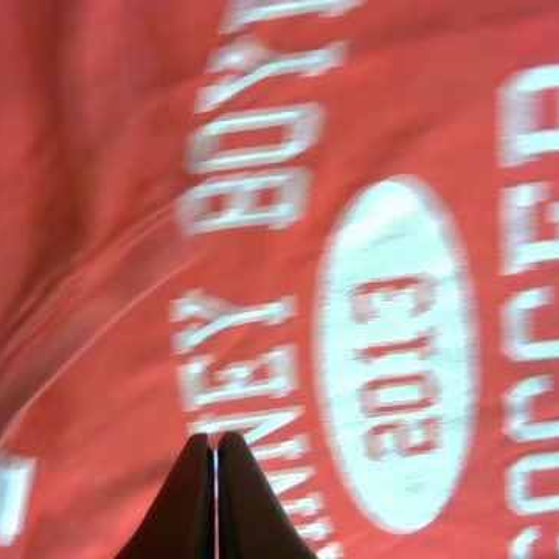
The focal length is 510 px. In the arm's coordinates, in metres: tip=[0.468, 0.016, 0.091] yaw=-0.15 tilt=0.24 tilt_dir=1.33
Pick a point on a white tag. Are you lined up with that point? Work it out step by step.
White tag: at (3, 483)
Spot straight below the gripper: (211, 314)
Offset right in the image ≈ -0.083 m
Offset up in the image ≈ -0.072 m
Image right, in the arm's axes = (cos(yaw), sin(yaw)) = (cos(-0.15), sin(-0.15)) = (0.989, -0.149)
Image up, in the arm's axes = (-sin(yaw), cos(yaw)) = (0.149, 0.989)
Move = offset right × image right + offset up × image up = -0.083 × (0.989, -0.149) + (-0.072) × (0.149, 0.989) = (-0.093, -0.059) m
Target = tip + move = (0.468, 0.016) + (-0.093, -0.059) = (0.375, -0.043) m
Length of the move = √((-0.093)² + (-0.059)²) = 0.110 m
Lined up (within 0.02 m)? 0.110 ≥ 0.02, so no
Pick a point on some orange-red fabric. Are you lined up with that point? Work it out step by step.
Orange-red fabric: at (69, 115)
Spot straight below the gripper: (211, 314)
Offset right in the image ≈ -0.050 m
Offset up in the image ≈ 0.071 m
Image right, in the arm's axes = (cos(yaw), sin(yaw)) = (cos(-0.15), sin(-0.15)) = (0.989, -0.149)
Image up, in the arm's axes = (-sin(yaw), cos(yaw)) = (0.149, 0.989)
Move = offset right × image right + offset up × image up = -0.050 × (0.989, -0.149) + 0.071 × (0.149, 0.989) = (-0.039, 0.078) m
Target = tip + move = (0.468, 0.016) + (-0.039, 0.078) = (0.429, 0.094) m
Length of the move = √((-0.039)² + 0.078²) = 0.087 m
Lined up (within 0.02 m)? 0.087 ≥ 0.02, so no
